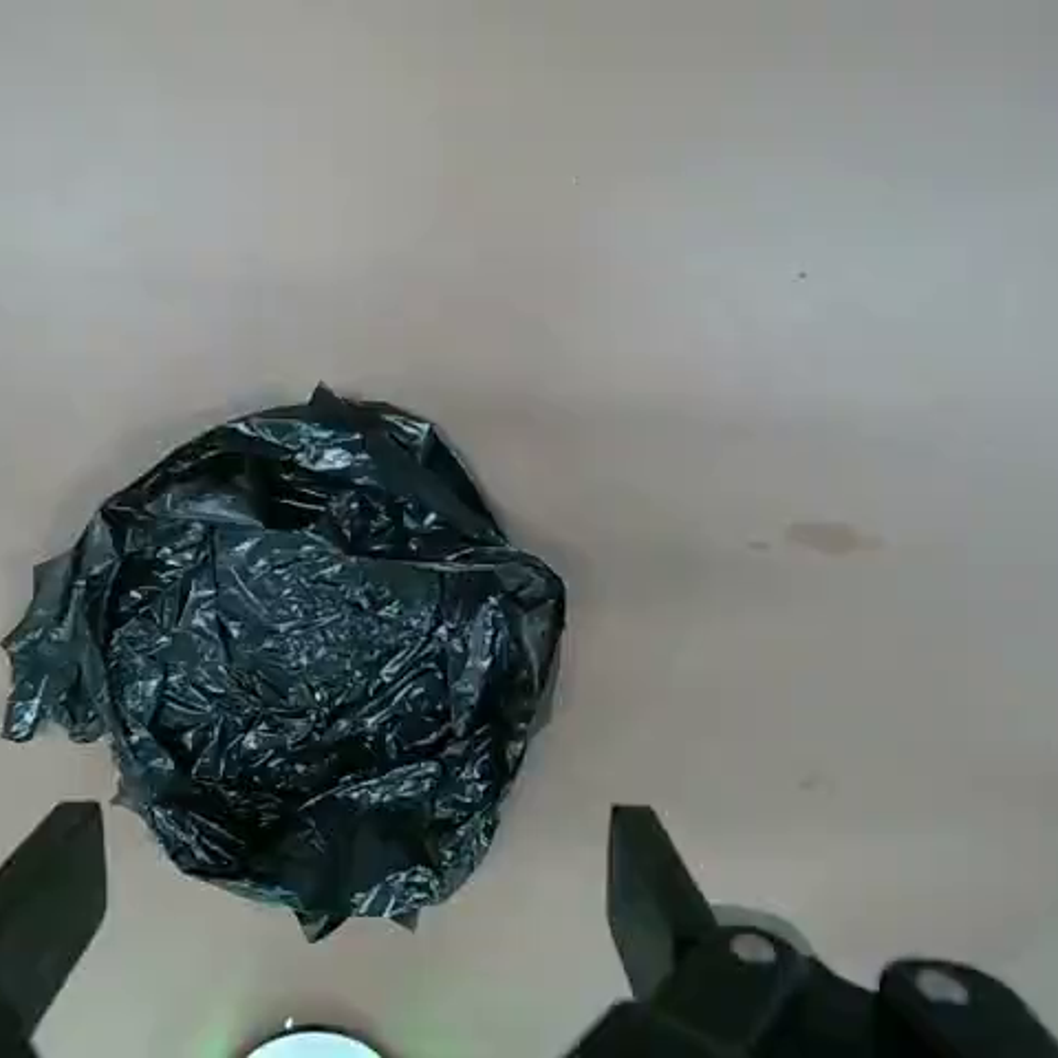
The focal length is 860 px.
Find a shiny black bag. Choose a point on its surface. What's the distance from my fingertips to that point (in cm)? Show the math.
Where the fingertips would meet: pixel (362, 818), depth ≈ 15.6 cm
Shiny black bag: pixel (303, 633), depth ≈ 61.3 cm
Ahead = object depth − fingertip depth = 61.3 − 15.6 = 45.7 cm
Right of the fingertips ≈ -6.6 cm
Down from the fingertips ≈ 1.5 cm
Distance = √(ahead² + right² + down²) = √(45.7² + (-6.6)² + 1.5²) = 46.2 cm
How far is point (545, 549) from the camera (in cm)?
62.2
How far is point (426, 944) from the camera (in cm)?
70.5
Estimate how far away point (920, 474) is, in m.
0.63
